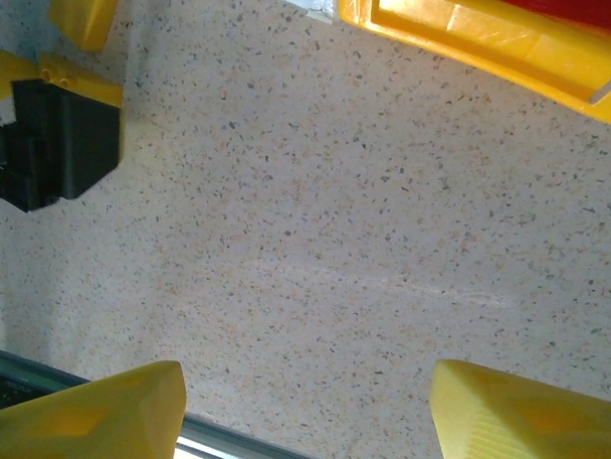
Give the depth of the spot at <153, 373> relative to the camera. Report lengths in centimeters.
8.1
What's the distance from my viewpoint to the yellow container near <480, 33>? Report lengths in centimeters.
14.5
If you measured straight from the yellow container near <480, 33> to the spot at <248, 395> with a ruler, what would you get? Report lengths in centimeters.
28.7
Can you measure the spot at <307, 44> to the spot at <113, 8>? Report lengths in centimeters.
12.9
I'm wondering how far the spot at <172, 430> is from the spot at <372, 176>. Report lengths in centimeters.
16.6
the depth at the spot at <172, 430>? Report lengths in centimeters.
8.5
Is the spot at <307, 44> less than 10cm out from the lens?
nope
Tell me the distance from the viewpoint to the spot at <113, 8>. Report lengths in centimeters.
23.9
